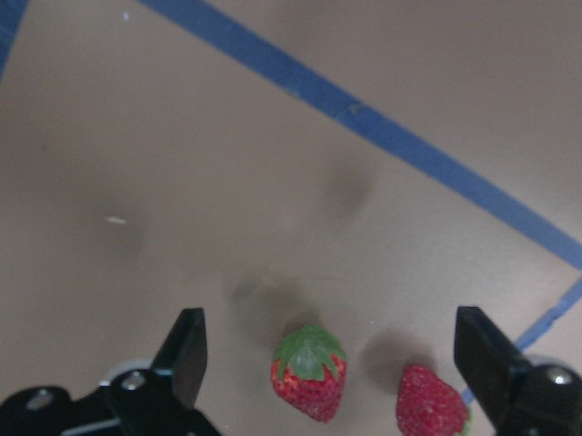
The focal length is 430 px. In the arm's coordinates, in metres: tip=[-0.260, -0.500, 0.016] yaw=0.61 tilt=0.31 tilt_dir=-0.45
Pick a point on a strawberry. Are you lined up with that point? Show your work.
Strawberry: at (307, 367)
Where the gripper would land: (321, 293)
Error right in the image ≈ -0.010 m
Error up in the image ≈ -0.014 m
Image right, in the arm's axes = (cos(yaw), sin(yaw)) = (cos(0.61), sin(0.61)) = (0.820, 0.573)
Image up, in the arm's axes = (-sin(yaw), cos(yaw)) = (-0.573, 0.820)
Move = error right * image right + error up * image up = -0.010 * (0.820, 0.573) + (-0.014) * (-0.573, 0.820) = (0.000, -0.017) m
New position = tip + move = (-0.260, -0.500) + (0.000, -0.017) = (-0.260, -0.517) m
Distance to move = sqrt(0.000^2 + (-0.017)^2) = 0.017 m
Lined up (within 0.02 m)? 0.017 < 0.02, so yes
